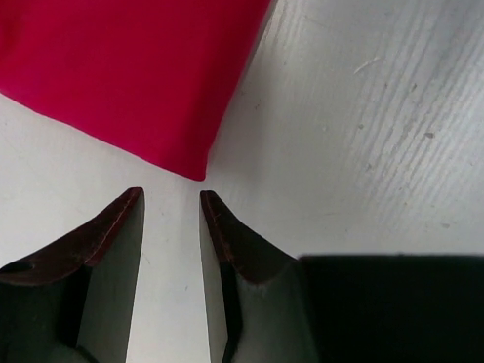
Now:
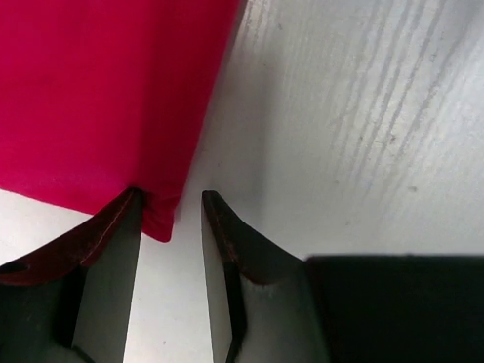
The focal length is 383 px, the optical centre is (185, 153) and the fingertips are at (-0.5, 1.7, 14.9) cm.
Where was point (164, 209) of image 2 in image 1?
[199, 151]
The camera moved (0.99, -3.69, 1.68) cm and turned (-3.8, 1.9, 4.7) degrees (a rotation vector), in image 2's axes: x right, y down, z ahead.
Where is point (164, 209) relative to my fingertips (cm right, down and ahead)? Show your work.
Same point in image 1: (199, 151)
Lens distortion: small
With the camera's turn undone = (199, 151) rotated by (3.8, -1.9, -4.7) degrees = (185, 125)
Parallax in y = 125 − 209 = -84 px
Pixels from centre = 125 − 153 = -28 px
Depth = (focal length × move down − pixels from centre × move ahead) ÷ parallax = (383 × (-3.69) − (-28) × 1.68) ÷ (-84) = (-1413.27 − (-47.04)) ÷ (-84) = -1366.23 ÷ (-84) = 16.3 cm
Right of the camera = (x − centre x) × depth ÷ focal length = (164 − 185) × 16.3 ÷ 383 = -0.9 cm
Down from the camera = (y − centre y) × depth ÷ focal length = (209 − 153) × 16.3 ÷ 383 = 2.4 cm
From the fingertips = (right, down, depth) − fingertips = (-0.9, 2.4, 16.3) − (-0.5, 1.7, 14.9) = (-0.4, 0.7, 1.4) cm
If I closed now, would that point be between the fingertips? maybe
